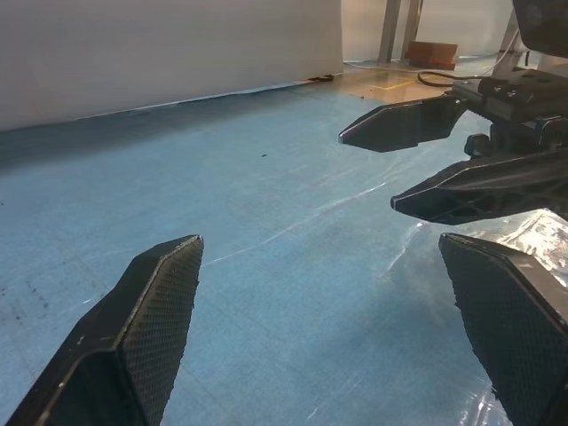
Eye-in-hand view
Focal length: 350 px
* **farther item, pixel [110, 199] vs pixel [173, 348]:** pixel [110, 199]
* **pixel [51, 216] distance from viewpoint (meters):** 0.26
* **true distance pixel [555, 351] to pixel [193, 398] (meters):** 0.13
* **pixel [529, 182] observed depth (meters):** 0.14
